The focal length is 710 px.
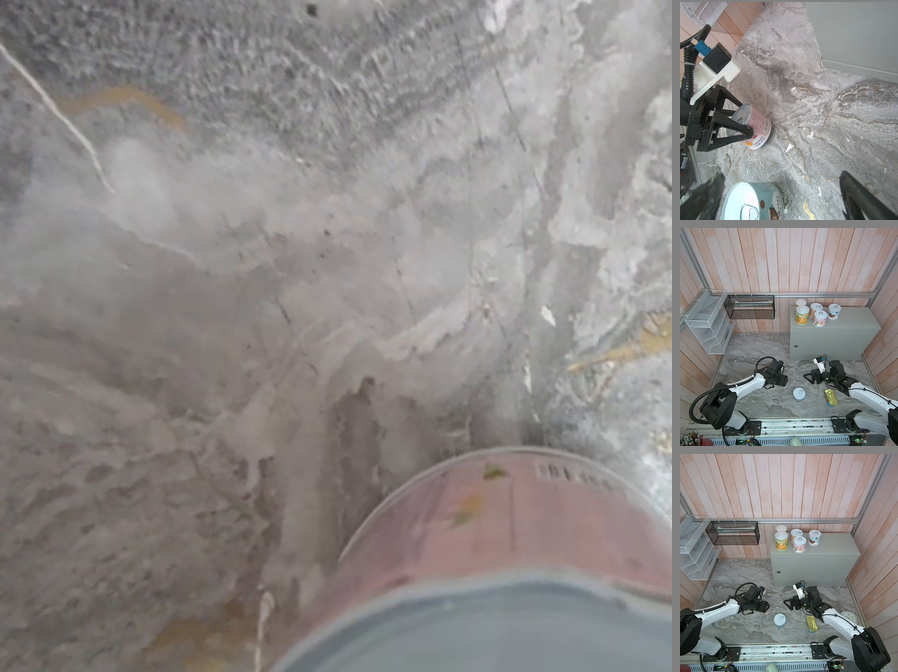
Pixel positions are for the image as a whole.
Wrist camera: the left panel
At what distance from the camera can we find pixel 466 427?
0.445 ft

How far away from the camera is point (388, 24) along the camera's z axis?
134mm

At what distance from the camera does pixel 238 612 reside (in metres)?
0.138

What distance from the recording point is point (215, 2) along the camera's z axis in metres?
0.134

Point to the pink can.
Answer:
(516,529)

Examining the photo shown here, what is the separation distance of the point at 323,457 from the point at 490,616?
0.232 feet

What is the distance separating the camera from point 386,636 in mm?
69

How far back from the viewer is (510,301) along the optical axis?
13.4 centimetres

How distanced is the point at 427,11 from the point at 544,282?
52mm

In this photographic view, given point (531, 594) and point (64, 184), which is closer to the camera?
point (531, 594)

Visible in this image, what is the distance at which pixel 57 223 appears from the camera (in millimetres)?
136

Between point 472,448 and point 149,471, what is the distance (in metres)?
0.056

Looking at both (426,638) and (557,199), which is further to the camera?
(557,199)

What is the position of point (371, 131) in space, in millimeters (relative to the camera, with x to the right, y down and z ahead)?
(8, -35, 134)

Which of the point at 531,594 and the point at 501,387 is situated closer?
the point at 531,594

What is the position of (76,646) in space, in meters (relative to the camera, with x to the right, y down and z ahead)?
(-0.041, 0.049, 0.138)

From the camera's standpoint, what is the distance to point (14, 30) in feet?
0.445

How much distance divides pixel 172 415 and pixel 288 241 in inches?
1.37
